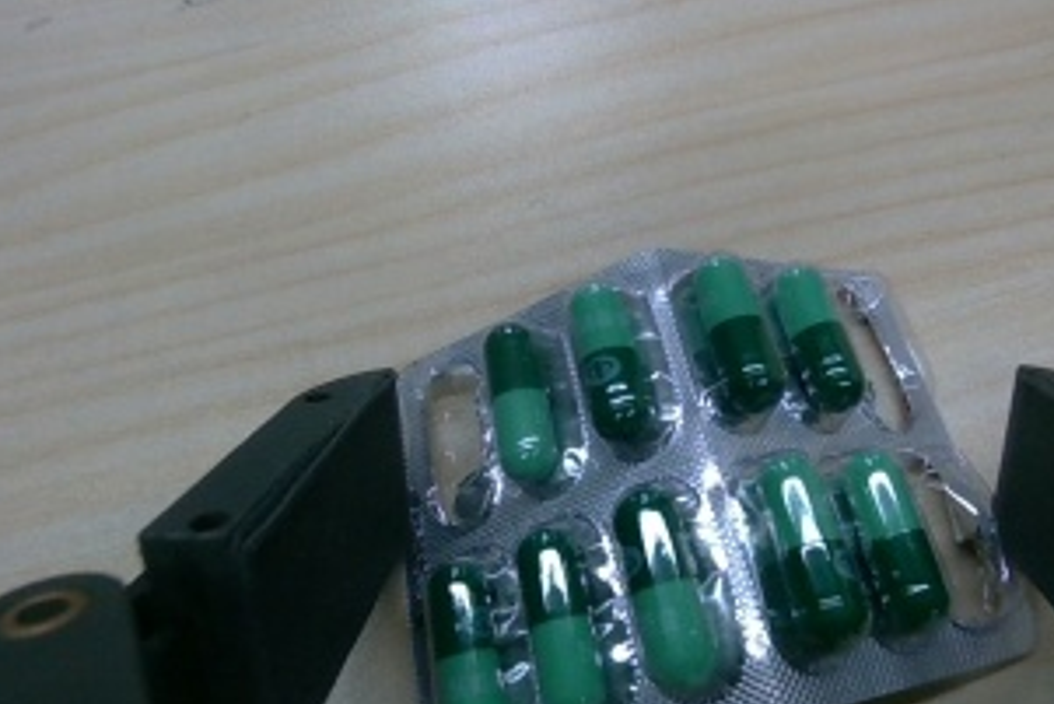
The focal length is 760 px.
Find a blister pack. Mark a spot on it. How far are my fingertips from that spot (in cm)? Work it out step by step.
Where the fingertips would meet: at (713, 404), depth ≈ 11.2 cm
Blister pack: at (709, 565), depth ≈ 9.0 cm
Ahead = object depth - fingertip depth = 9.0 - 11.2 = -2.2 cm
Right of the fingertips ≈ -0.3 cm
Down from the fingertips ≈ 1.8 cm
Total distance = √(ahead² + right² + down²) = √((-2.2)² + (-0.3)² + 1.8²) = 2.9 cm
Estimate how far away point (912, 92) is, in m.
0.137
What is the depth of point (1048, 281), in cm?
11.9
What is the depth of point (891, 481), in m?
0.093
